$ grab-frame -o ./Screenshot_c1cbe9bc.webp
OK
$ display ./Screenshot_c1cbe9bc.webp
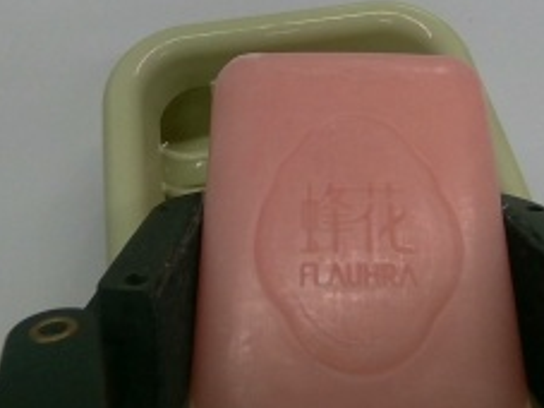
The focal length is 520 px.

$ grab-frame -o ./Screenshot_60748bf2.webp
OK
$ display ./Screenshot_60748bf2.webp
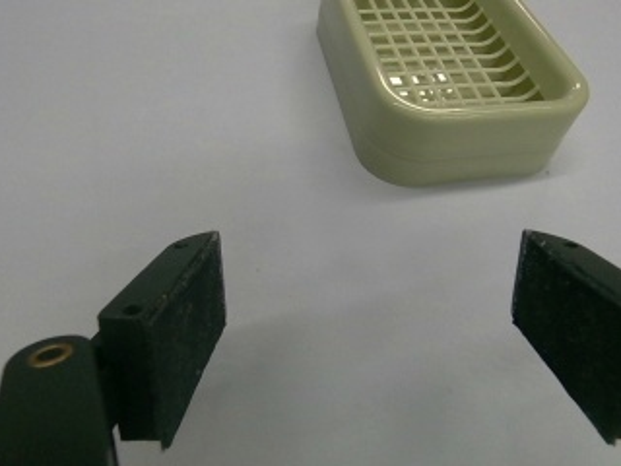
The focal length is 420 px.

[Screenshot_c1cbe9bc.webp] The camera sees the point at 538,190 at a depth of 140 mm.
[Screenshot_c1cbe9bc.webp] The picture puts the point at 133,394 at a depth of 70 mm.
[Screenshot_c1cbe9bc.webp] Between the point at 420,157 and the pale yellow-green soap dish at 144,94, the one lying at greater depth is the pale yellow-green soap dish at 144,94.
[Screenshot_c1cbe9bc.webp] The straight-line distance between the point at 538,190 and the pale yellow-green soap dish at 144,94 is 106 mm.
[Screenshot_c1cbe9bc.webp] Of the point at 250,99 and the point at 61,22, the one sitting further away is the point at 61,22.
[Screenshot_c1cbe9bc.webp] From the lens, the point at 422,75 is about 83 mm away.
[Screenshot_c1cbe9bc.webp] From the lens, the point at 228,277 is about 74 mm away.
